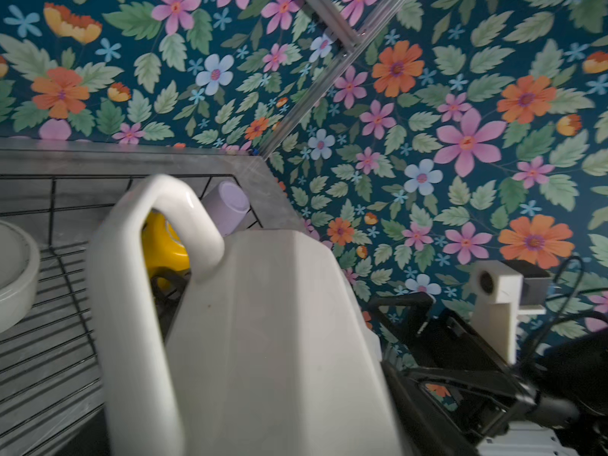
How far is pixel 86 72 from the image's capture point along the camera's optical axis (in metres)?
0.348

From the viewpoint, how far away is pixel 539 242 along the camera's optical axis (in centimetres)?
64.7

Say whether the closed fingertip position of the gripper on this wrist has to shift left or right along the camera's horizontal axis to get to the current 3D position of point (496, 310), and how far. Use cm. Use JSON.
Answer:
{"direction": "right", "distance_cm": 19.5}

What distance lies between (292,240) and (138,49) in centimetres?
46.0

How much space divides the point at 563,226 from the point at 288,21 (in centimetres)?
70.9

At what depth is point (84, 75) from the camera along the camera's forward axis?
1.143ft

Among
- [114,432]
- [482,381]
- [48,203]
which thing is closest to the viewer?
[114,432]

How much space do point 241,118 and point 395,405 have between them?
0.719 m

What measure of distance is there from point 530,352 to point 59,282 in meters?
0.557

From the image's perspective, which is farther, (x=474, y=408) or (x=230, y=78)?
(x=230, y=78)

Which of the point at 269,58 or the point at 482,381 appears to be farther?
the point at 269,58

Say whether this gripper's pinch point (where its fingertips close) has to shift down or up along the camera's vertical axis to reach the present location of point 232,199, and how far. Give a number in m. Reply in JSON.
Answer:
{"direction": "up", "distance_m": 0.093}

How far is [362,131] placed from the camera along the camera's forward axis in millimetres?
763

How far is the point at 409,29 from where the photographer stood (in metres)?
0.670

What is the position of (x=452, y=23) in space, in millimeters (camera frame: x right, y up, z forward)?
(331, 436, 635)

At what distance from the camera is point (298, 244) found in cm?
10.1

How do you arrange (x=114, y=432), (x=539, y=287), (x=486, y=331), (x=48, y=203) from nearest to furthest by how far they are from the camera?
(x=114, y=432) → (x=539, y=287) → (x=486, y=331) → (x=48, y=203)

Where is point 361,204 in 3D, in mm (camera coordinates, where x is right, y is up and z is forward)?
(167, 67, 807)

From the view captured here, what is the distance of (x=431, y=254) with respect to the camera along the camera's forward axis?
74.9 cm

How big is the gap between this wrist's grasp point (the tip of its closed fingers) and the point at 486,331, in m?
0.275

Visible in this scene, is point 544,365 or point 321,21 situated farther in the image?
point 321,21

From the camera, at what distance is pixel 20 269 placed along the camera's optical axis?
196mm

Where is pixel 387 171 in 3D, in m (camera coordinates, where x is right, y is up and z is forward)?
(0.227, 0.147, 0.757)

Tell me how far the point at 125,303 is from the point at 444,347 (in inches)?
13.54

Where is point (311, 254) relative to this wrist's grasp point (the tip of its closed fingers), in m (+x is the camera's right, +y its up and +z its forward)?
(0.015, 0.042, 0.007)

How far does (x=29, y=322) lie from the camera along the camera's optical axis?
253 millimetres

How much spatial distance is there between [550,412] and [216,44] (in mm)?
650
